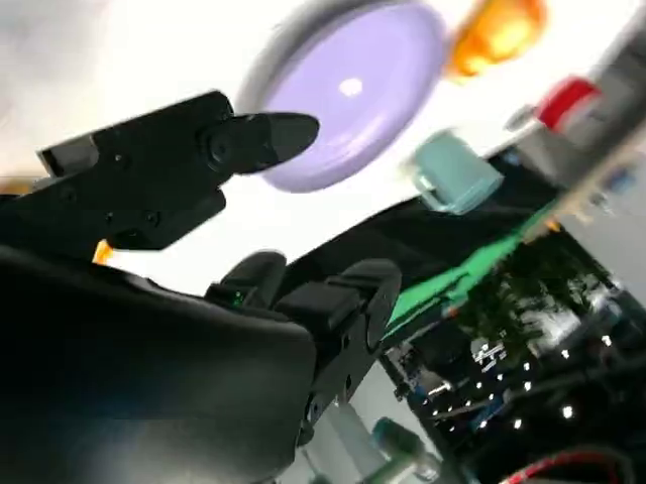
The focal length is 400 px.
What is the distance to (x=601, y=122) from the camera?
1729 mm

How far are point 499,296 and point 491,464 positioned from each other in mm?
2078

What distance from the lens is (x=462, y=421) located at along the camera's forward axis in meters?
4.642

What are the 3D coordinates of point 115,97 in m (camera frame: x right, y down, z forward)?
(-0.124, -0.089, 0.235)

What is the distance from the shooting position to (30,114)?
0.215 metres

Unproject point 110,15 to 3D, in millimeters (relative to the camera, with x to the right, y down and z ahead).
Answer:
(-108, -117, 199)

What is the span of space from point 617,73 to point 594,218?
0.802 meters

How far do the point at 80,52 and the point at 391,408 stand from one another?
5.394 ft

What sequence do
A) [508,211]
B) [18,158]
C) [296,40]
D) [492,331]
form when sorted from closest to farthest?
[18,158], [296,40], [508,211], [492,331]

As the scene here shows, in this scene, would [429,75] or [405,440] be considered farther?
[405,440]

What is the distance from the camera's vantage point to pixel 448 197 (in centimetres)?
54.7

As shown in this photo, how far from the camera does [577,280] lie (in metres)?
3.708

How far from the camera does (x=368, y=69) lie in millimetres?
348

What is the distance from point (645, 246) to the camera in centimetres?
199.2

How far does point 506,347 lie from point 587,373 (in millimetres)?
1031

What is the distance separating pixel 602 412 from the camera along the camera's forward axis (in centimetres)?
425.5

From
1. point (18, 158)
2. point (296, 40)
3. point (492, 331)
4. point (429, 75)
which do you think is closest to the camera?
point (18, 158)

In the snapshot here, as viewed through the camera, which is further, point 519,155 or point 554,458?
point 554,458

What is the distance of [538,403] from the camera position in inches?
176.04

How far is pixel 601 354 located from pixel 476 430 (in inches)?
62.98

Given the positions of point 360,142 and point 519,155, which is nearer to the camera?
point 360,142

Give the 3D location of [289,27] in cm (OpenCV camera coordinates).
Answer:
(-2.3, -14.8, 26.7)

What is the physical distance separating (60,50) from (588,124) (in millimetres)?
2106
